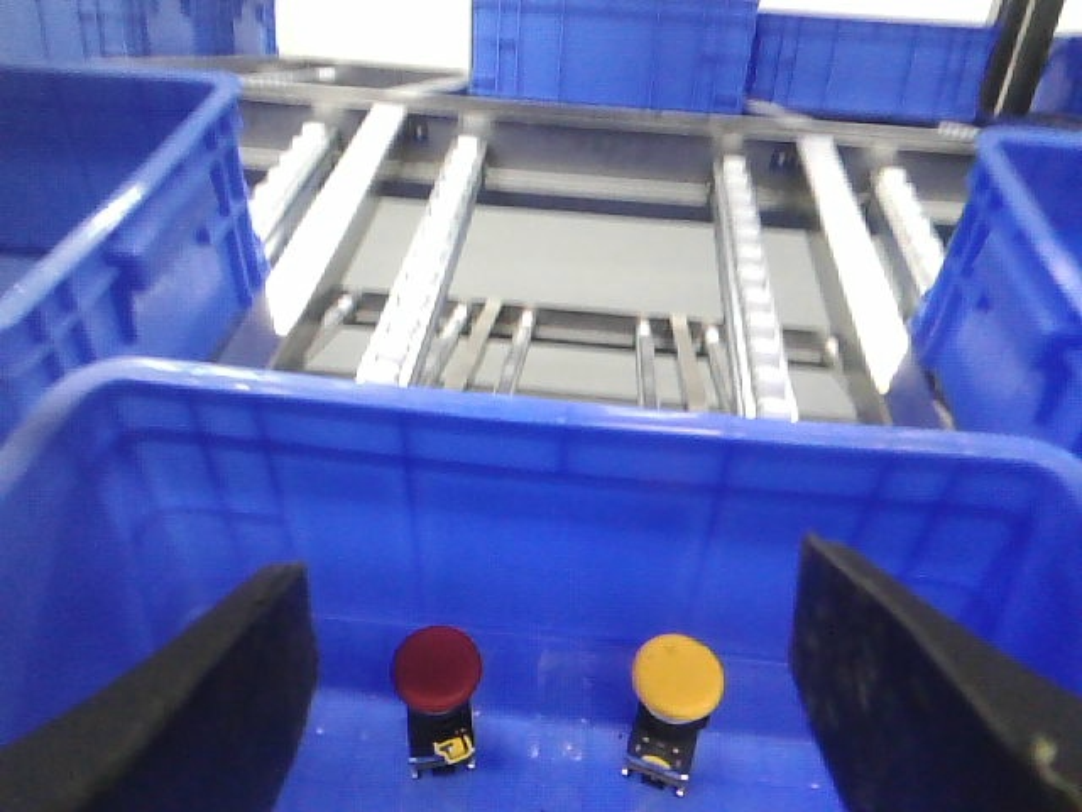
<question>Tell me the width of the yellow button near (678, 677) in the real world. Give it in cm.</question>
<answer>3.7</answer>
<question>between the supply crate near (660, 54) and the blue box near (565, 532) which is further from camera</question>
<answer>supply crate</answer>
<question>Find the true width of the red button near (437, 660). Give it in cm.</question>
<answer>3.7</answer>
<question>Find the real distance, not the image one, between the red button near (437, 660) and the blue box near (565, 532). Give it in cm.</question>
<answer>8.1</answer>
